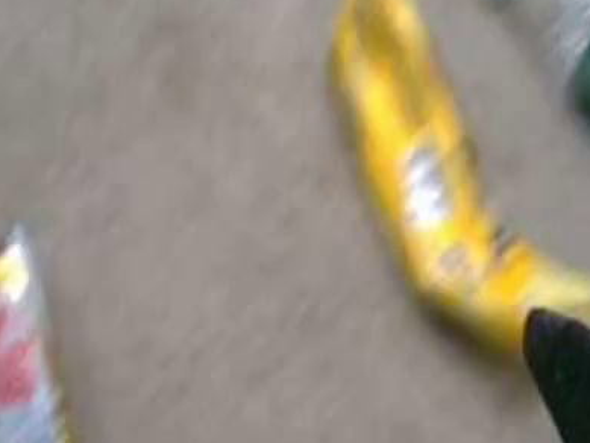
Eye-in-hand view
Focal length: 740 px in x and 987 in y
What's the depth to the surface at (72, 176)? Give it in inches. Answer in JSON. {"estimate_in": 14.7}
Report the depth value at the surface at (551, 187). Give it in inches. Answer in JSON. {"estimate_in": 20.5}
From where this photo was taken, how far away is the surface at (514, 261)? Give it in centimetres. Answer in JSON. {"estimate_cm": 43.7}
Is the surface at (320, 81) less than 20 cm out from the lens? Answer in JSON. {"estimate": false}
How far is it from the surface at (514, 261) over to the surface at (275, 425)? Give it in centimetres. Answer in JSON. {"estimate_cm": 16.7}
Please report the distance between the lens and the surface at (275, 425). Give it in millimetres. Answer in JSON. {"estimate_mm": 340}
